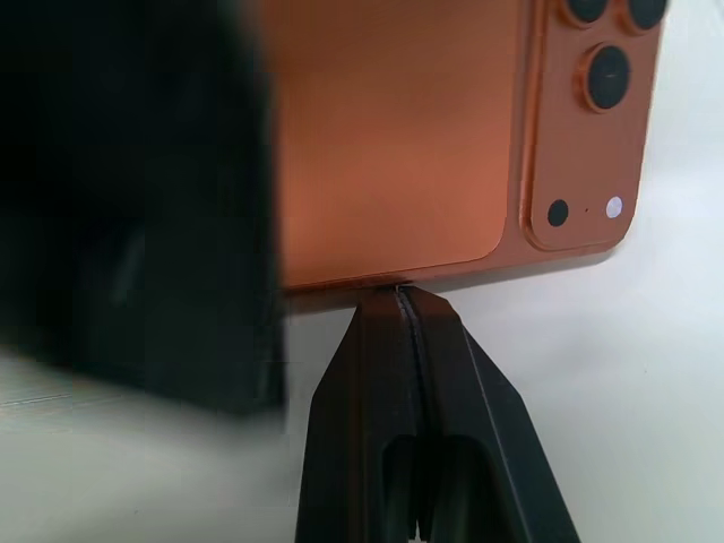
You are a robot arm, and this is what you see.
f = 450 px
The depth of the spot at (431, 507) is 6.1 centimetres.
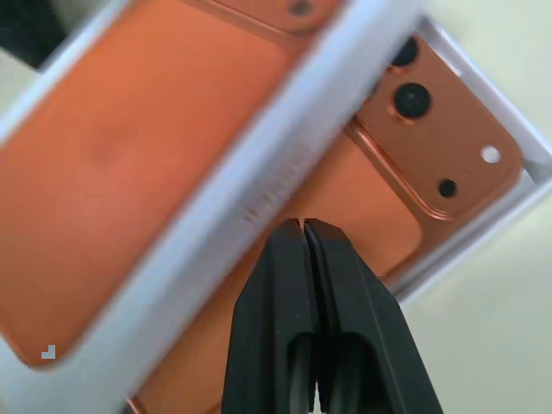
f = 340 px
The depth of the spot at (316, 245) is 7.4 centimetres.
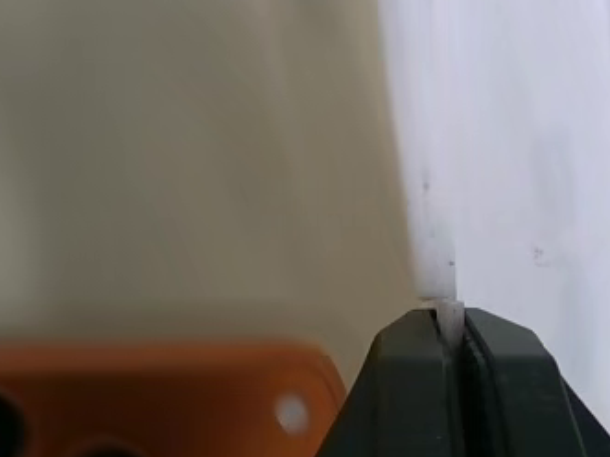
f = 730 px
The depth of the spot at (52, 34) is 16.3 centimetres.
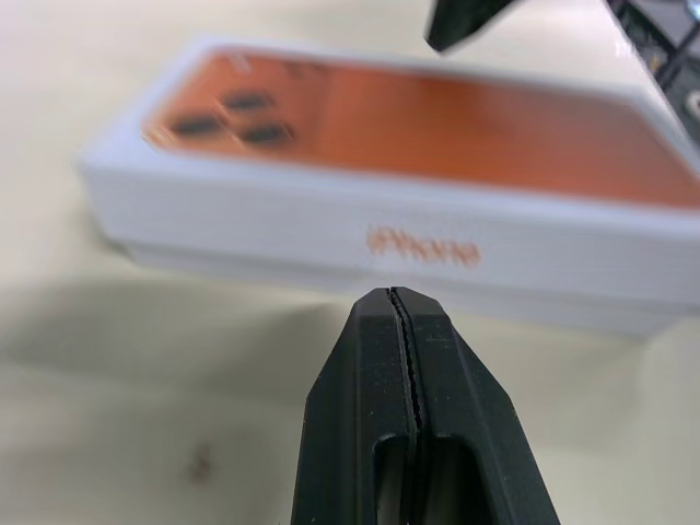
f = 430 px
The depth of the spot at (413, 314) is 7.6 centimetres.
